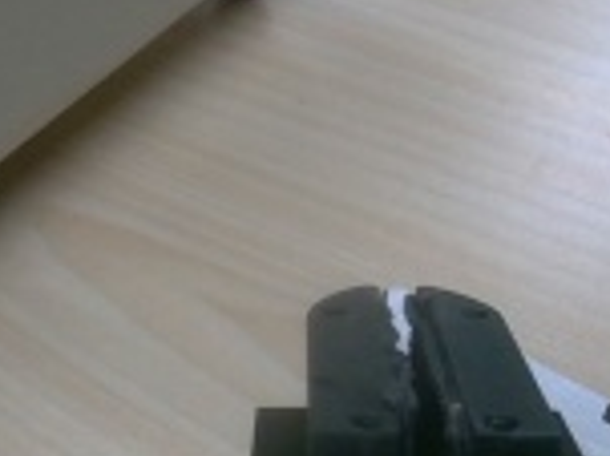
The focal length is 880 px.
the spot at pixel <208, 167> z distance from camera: 8 inches
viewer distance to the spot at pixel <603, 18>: 10 inches
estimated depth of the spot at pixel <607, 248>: 7 inches
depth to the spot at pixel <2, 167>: 8 inches
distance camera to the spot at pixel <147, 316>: 7 inches
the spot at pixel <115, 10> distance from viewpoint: 8 inches
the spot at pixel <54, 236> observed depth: 7 inches
